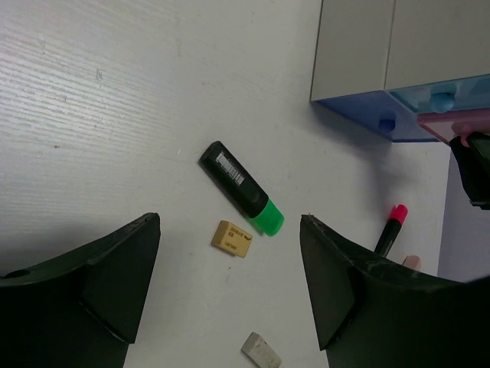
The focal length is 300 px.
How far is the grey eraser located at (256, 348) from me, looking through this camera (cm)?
approximately 29 cm
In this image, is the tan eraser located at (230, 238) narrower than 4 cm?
yes
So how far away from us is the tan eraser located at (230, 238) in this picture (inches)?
approximately 10 in
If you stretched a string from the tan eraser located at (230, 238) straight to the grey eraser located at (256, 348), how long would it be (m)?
approximately 0.12 m
